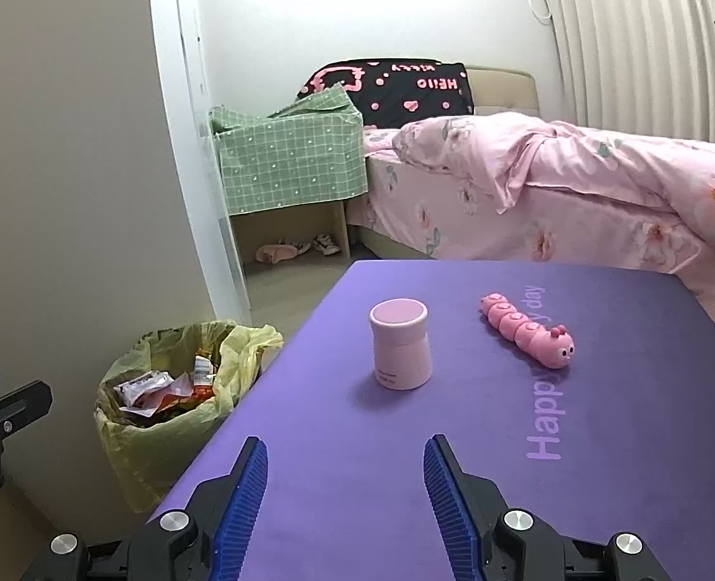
So how far away from us is the spot at pixel (313, 187) in this picture? (Unit: centimetres) Roughly is fine. Number only.

186

Who is nearer to the camera, the spot at pixel (107, 525) or the spot at pixel (185, 419)?

spot at pixel (185, 419)

Straight-line distance, the spot at pixel (384, 19) to the spot at pixel (368, 572)? (Unit: centimetres) Roughly is fine. Number only.

267

Find the distance between the spot at pixel (270, 250) and the camera. (Unit: centimetres) Roughly is fine. Number only.

223

The spot at pixel (368, 572) or the spot at pixel (365, 418), farther from camera?

spot at pixel (365, 418)

So how far away from us is the spot at pixel (384, 19) in this picture? (Unit: centimetres) Roughly is fine. Number only.

205

In the actual world, the spot at pixel (270, 250) is how far from the spot at pixel (313, 187)? (Unit: centimetres) Roughly is fine. Number only.

55

